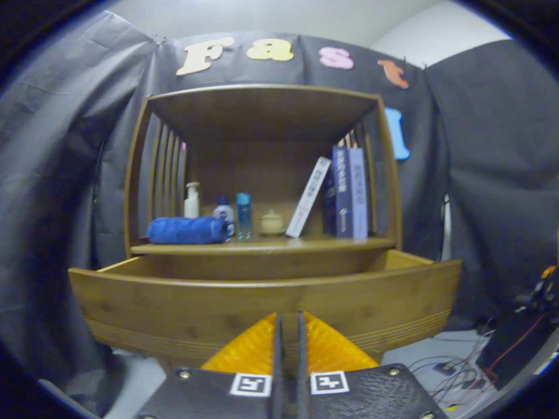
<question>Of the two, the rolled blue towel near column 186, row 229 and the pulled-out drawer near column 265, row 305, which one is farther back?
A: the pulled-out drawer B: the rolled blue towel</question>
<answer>B</answer>
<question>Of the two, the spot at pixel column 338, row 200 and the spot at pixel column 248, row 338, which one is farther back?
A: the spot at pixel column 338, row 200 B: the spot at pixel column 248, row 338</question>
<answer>A</answer>
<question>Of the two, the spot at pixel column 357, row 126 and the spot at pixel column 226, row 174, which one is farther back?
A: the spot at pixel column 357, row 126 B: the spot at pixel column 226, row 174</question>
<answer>B</answer>
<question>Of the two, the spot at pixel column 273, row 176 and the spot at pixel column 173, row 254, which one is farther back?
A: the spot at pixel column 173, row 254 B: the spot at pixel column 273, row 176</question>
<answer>B</answer>
